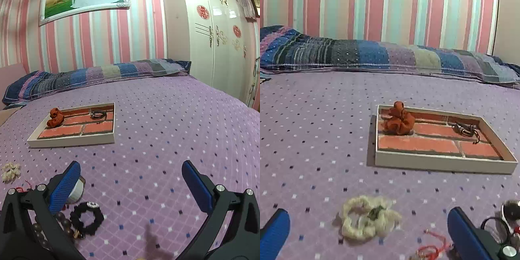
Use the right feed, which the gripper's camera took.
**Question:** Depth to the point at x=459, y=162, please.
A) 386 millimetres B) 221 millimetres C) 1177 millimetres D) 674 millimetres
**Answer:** A

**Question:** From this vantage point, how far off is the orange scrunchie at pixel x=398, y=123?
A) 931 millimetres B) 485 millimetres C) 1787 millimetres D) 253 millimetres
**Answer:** B

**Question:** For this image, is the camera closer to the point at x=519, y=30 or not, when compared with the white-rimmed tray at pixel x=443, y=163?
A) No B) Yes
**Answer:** A

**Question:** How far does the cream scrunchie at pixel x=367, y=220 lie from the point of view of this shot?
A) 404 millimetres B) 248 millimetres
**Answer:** B

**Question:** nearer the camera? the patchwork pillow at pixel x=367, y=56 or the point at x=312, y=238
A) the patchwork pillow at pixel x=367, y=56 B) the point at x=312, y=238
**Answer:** B

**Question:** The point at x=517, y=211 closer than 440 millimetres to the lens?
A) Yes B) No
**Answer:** A

